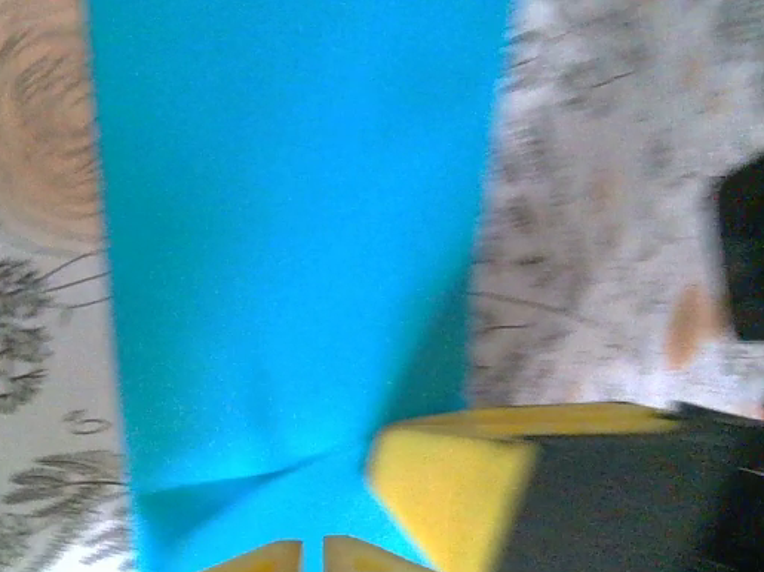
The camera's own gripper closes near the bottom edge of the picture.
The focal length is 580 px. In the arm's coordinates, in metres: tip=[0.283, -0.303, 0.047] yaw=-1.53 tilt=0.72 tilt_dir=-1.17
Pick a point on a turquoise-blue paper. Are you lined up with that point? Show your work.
Turquoise-blue paper: at (295, 145)
Going straight down, the gripper lands at: (218, 501)
Error right in the image ≈ 0.019 m
Error up in the image ≈ 0.069 m
Image right, in the arm's axes = (cos(yaw), sin(yaw)) = (cos(-1.53), sin(-1.53)) = (0.041, -0.999)
Image up, in the arm's axes = (-sin(yaw), cos(yaw)) = (0.999, 0.041)
Move = error right × image right + error up × image up = 0.019 × (0.041, -0.999) + 0.069 × (0.999, 0.041) = (0.070, -0.016) m
Goal = tip + move = (0.283, -0.303) + (0.070, -0.016) = (0.353, -0.319) m
Distance to move = √(0.070² + (-0.016)²) = 0.072 m
Lined up (within 0.02 m)? 0.072 ≥ 0.02, so no
